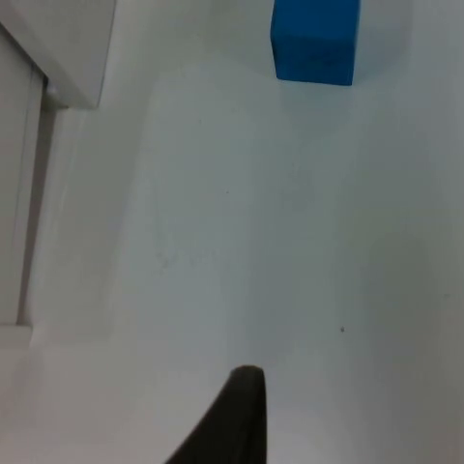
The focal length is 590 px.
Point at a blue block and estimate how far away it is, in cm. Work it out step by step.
Position in the image: (312, 31)
Endpoints: (271, 38), (356, 43)
Span in the image = sqrt((356 - 271)^2 + (43 - 38)^2) = 85 px
Physical span ≈ 4.8 cm
Depth = focal length * physical span / span in the image = 590 * 4.8 / 85 = 33.3 cm
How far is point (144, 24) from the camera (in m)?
0.400
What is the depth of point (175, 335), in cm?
34.5
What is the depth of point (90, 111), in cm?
38.6
